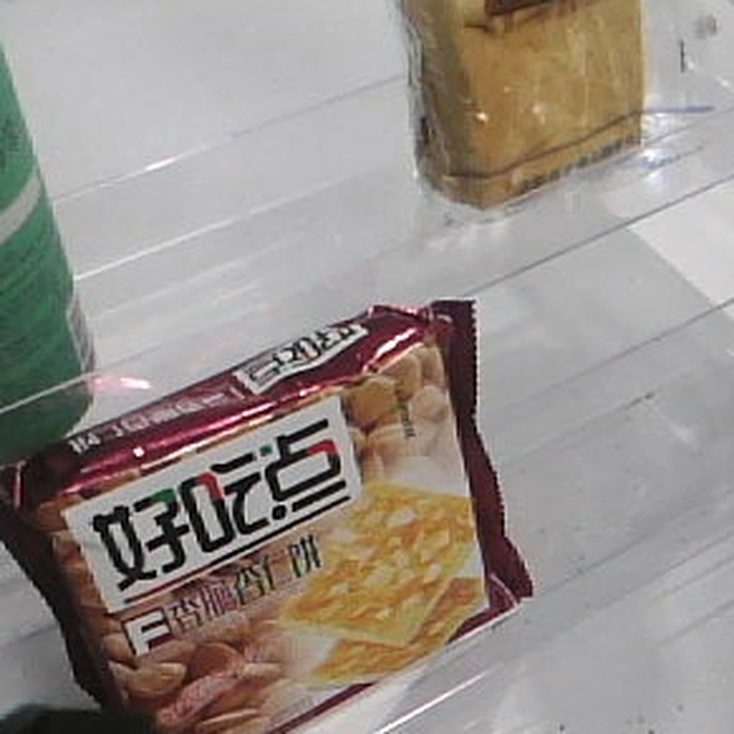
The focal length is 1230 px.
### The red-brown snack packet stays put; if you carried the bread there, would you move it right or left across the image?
left

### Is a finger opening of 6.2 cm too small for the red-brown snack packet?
yes

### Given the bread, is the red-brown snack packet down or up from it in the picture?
down

